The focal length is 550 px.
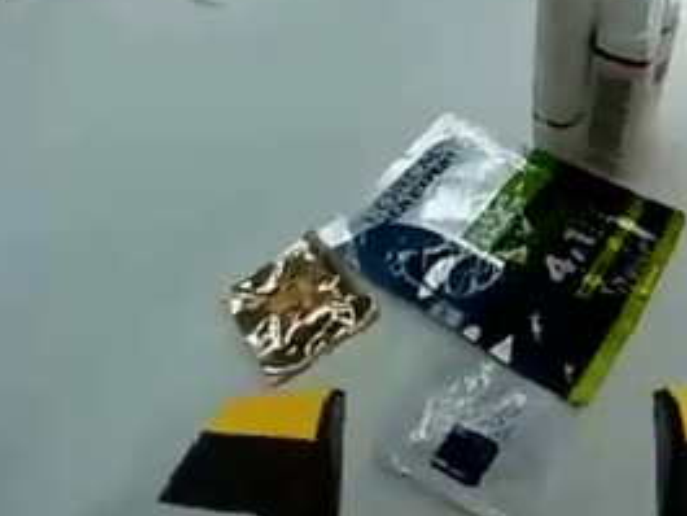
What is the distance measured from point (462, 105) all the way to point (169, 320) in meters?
0.220

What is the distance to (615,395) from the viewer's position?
211 mm

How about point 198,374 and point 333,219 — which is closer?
point 198,374

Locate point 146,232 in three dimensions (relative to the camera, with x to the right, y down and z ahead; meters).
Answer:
(-0.126, -0.011, 0.333)

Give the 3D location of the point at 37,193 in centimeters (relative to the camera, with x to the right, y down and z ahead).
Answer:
(-24.7, -3.6, 38.5)

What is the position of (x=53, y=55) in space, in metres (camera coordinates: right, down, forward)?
(-0.339, -0.196, 0.522)

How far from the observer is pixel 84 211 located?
35.9 cm

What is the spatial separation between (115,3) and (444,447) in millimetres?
586

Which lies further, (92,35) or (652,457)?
(92,35)

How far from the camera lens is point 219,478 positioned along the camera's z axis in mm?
88

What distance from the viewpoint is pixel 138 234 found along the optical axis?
0.333m

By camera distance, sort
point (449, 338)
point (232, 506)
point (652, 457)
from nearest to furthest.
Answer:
1. point (232, 506)
2. point (652, 457)
3. point (449, 338)

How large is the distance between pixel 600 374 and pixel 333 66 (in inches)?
11.06

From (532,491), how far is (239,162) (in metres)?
0.255

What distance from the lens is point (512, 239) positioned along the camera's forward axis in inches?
10.38

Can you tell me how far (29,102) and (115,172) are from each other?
0.659 ft

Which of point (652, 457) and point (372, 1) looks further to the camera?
point (372, 1)

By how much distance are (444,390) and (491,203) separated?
0.341 feet

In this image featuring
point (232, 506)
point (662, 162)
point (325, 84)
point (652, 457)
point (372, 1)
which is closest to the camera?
point (232, 506)

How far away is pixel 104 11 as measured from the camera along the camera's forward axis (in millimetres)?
554

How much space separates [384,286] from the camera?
0.269 meters

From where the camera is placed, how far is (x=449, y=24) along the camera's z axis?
1.263ft

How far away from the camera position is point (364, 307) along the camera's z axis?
0.268 meters
